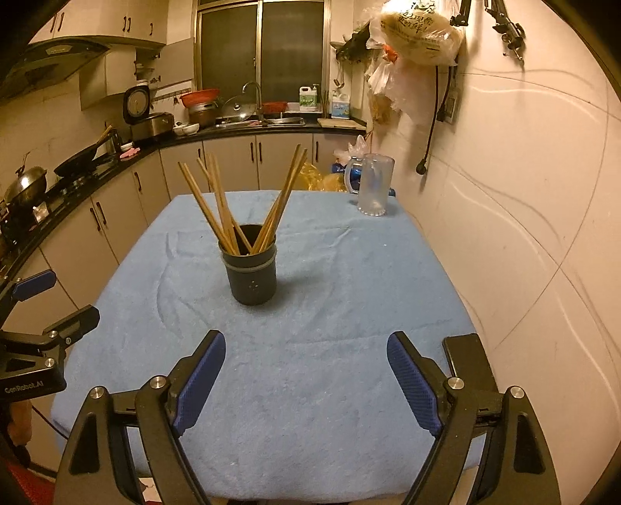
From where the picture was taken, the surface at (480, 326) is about 45 cm away.
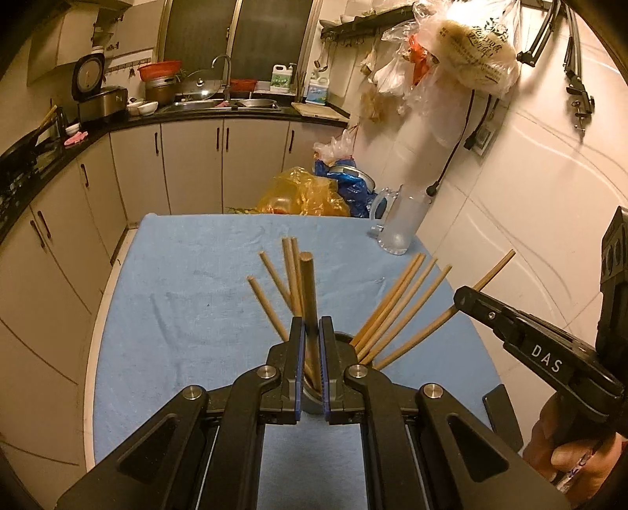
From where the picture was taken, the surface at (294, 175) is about 72 cm away.
